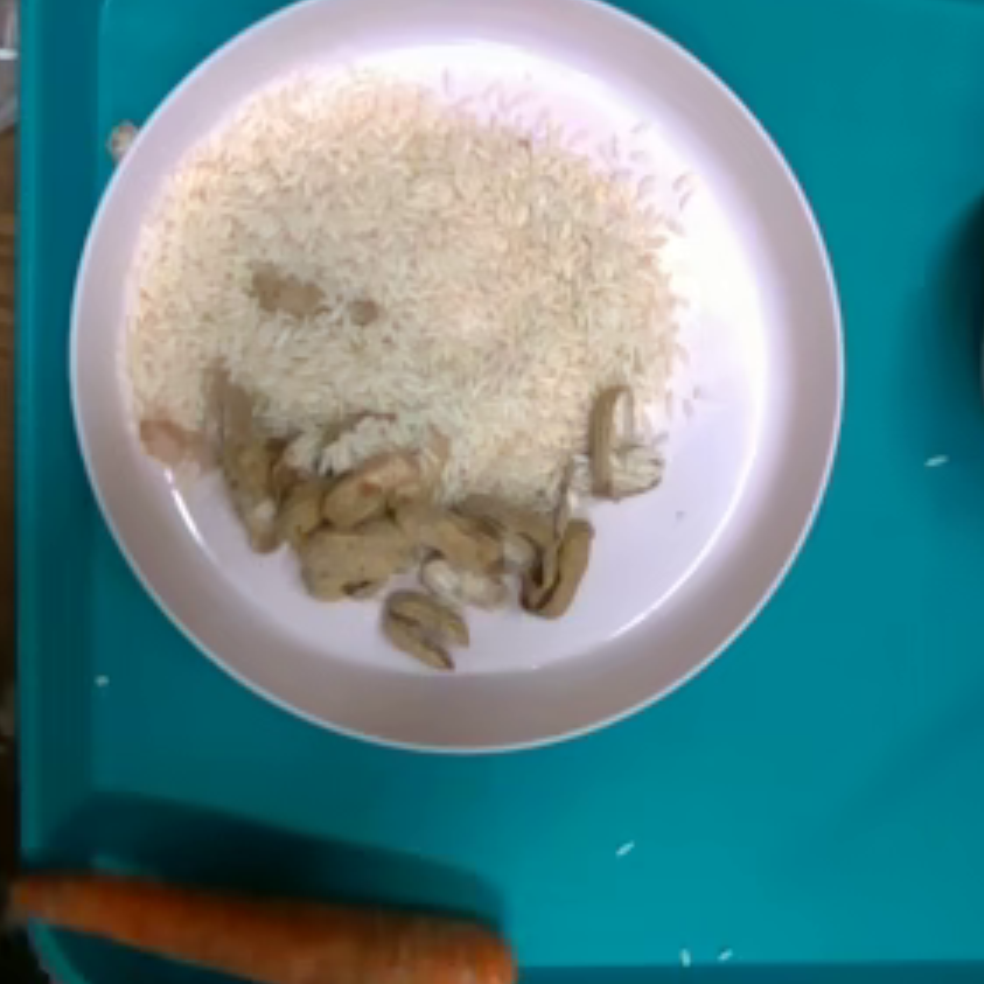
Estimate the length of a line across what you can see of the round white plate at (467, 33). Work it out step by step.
True size ≈ 18.5 cm
Edges: (71, 360), (838, 360)
Size in the image = 838 - 71 = 767 px
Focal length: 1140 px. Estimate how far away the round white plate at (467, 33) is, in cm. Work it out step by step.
Distance = focal length * true size / size in the image = 1140 * 18.5 / 767 = 27.5 cm
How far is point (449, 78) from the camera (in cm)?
27.4
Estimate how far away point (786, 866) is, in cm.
32.8
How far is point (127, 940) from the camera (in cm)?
27.8
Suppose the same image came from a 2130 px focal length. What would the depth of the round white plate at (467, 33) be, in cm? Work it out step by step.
Distance = focal length * true size / size in the image = 2130 * 18.5 / 767 = 51.4 cm
